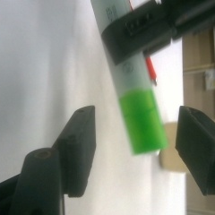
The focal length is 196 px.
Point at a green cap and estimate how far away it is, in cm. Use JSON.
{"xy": [141, 121], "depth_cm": 12.1}
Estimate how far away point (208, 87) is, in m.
1.602
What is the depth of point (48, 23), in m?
0.143
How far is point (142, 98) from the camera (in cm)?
12.2
